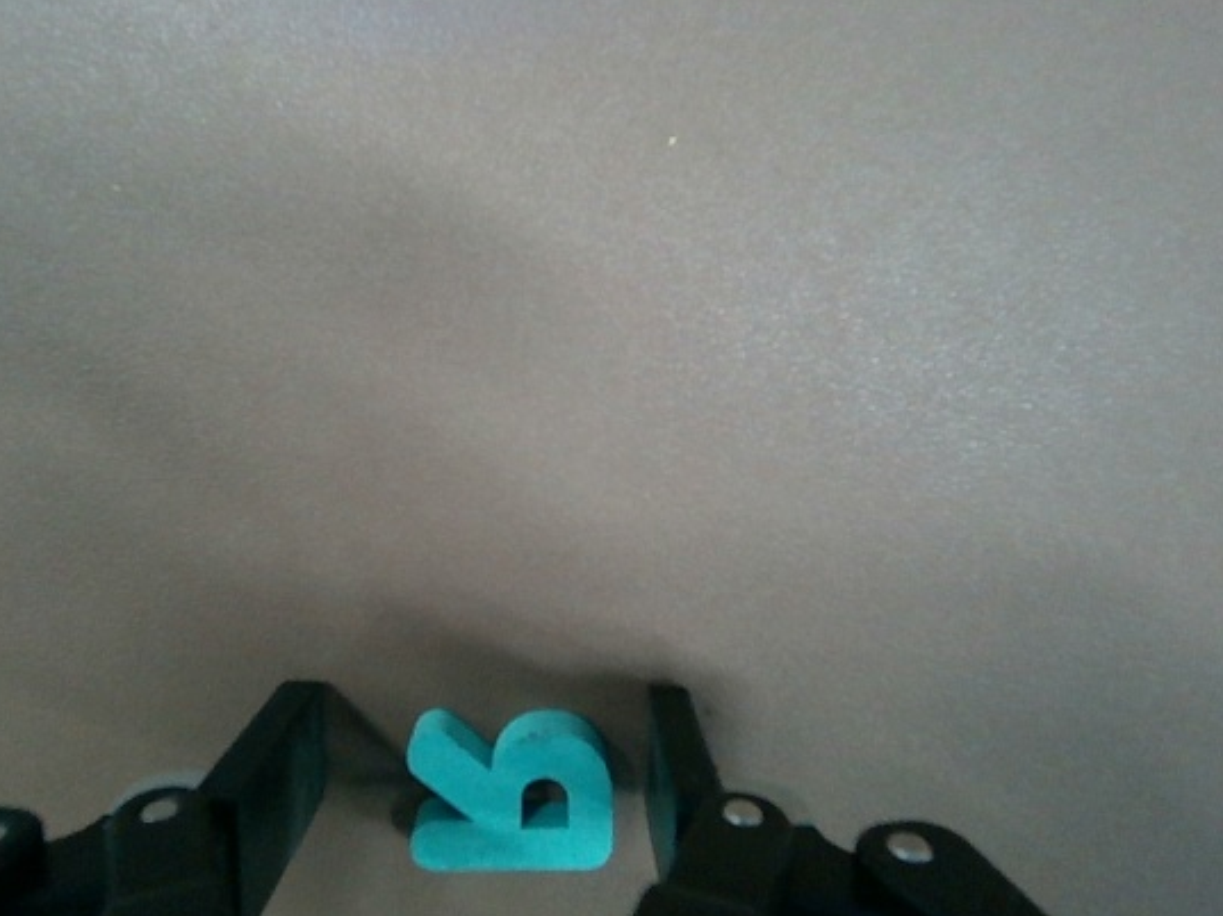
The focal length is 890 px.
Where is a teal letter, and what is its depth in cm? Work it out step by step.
Position in the image: (513, 789)
Edge pixels: (429, 790), (613, 790)
Size in pixels = 613 - 429 = 184 px
True size ≈ 2.9 cm
Depth = focal length * true size / size in pixels = 890 * 2.9 / 184 = 14.0 cm
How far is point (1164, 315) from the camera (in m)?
0.141
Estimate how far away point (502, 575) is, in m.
0.145
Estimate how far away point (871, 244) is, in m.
0.139
